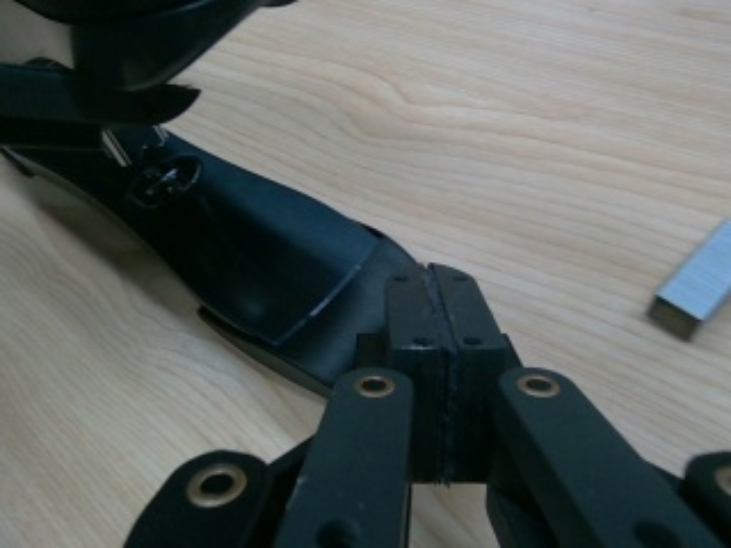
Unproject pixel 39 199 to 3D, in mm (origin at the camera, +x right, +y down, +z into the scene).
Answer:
(-133, -30, 207)

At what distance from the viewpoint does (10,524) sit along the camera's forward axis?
0.125 m

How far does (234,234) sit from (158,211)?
0.109 feet

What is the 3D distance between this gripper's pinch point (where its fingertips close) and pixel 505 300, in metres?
0.037

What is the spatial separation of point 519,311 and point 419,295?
0.185 feet

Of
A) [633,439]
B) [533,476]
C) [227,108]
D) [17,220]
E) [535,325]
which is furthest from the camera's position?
[227,108]

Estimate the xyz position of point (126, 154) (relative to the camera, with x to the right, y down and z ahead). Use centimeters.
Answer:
(-7.6, -3.8, 16.1)

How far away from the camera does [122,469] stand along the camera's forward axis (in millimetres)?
128

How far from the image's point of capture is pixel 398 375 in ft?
0.229

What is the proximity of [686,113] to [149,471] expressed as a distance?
0.672 ft

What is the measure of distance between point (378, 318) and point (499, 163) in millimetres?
84

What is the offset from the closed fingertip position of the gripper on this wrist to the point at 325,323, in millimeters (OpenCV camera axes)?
(-23, 4, 16)

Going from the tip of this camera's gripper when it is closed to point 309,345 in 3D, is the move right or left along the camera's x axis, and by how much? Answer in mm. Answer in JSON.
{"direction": "left", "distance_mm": 27}

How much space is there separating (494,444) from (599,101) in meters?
0.159

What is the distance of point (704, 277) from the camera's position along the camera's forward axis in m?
0.120

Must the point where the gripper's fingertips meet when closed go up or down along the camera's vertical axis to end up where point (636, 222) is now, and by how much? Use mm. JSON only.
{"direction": "up", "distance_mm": 24}

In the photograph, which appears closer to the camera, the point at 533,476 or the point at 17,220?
the point at 533,476

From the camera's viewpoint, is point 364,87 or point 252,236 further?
point 364,87

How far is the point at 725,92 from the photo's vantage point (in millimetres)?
174

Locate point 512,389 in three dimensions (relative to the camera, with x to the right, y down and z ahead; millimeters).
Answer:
(20, 15, 66)

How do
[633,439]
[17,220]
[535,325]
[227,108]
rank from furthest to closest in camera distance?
1. [227,108]
2. [17,220]
3. [535,325]
4. [633,439]

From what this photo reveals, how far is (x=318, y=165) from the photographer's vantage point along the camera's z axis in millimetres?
189

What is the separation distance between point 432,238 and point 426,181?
0.027 meters

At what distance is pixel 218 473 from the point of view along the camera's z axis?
0.056 metres

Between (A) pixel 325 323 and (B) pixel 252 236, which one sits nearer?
(A) pixel 325 323

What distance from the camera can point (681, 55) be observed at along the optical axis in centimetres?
19.1

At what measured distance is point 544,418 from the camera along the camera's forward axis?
0.059 meters
